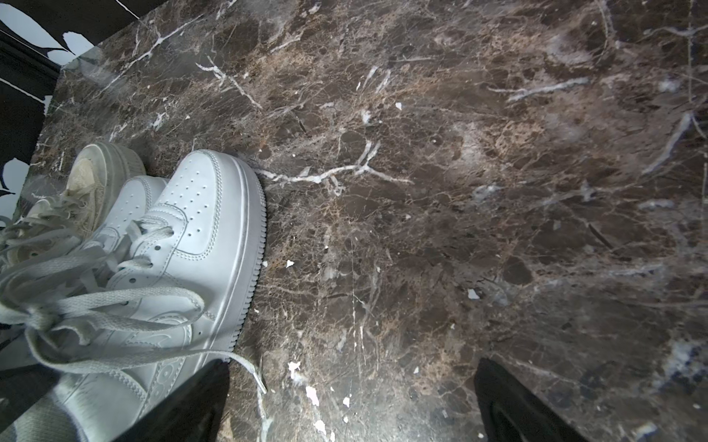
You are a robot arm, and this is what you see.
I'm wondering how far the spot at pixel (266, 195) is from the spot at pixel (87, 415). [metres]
0.191 m
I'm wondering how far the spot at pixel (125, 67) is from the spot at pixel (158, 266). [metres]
0.458 m
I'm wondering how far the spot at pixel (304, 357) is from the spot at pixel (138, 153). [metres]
0.375 m
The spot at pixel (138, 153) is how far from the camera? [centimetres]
36.2 cm
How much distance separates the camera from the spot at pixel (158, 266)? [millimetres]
197 mm
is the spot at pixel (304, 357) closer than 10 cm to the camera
no
